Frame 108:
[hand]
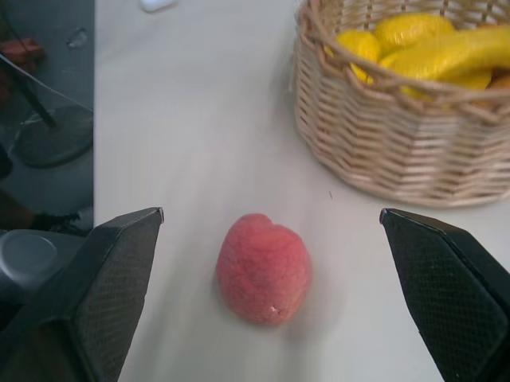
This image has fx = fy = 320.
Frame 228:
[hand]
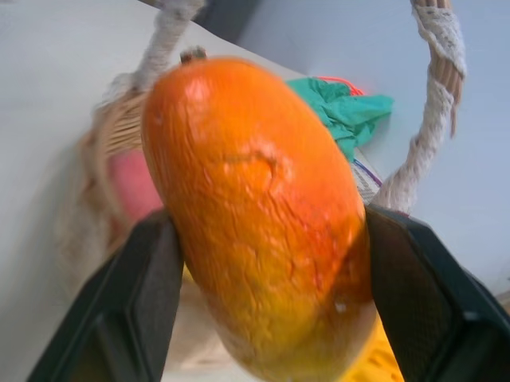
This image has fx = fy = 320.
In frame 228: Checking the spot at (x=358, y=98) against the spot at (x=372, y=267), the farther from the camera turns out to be the spot at (x=358, y=98).
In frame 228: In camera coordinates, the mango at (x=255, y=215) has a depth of 7.3 cm.
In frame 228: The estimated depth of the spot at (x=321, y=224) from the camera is 7.7 cm.
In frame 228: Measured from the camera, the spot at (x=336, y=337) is 8.0 cm away.
